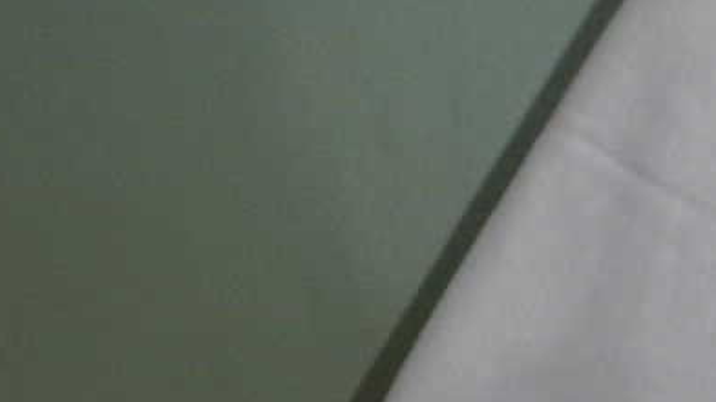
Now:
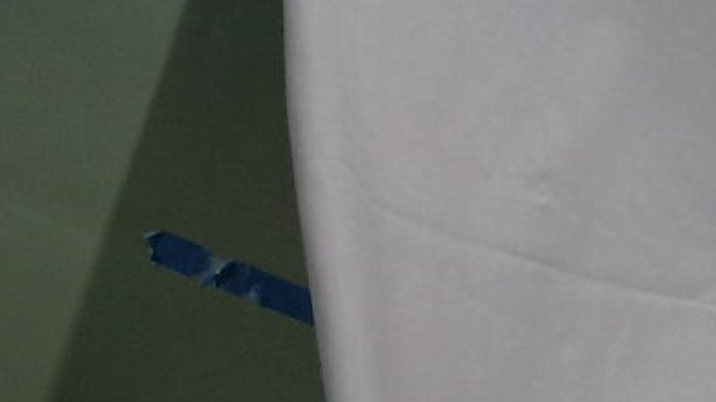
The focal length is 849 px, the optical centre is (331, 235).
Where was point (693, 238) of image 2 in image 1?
out of view
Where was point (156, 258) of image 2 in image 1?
out of view
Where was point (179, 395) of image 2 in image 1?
out of view
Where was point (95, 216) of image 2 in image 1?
out of view
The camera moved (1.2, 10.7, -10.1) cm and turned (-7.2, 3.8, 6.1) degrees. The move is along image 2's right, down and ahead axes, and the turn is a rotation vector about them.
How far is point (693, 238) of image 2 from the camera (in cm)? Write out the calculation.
Match in image 1: out of view, so can't triangulate
Estimated depth ≈ 29.4 cm
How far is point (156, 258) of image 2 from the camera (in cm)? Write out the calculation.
Match in image 1: out of view, so can't triangulate
Estimated depth ≈ 26.2 cm
